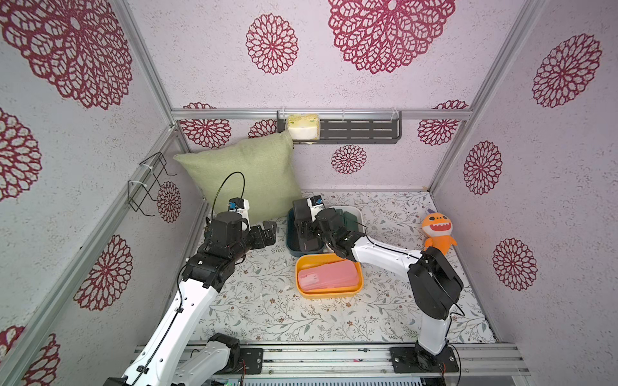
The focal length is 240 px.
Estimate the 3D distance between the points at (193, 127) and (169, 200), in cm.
32.0
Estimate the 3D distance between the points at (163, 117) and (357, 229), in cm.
90.3
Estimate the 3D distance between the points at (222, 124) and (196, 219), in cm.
48.8
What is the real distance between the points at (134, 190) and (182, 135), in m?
0.380
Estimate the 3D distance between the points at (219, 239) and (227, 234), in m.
0.022
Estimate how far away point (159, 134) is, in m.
0.908
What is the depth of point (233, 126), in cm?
100.3
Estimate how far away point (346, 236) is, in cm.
69.8
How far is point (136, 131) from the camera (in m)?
0.786
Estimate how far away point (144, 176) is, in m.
0.778
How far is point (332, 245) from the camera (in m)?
0.704
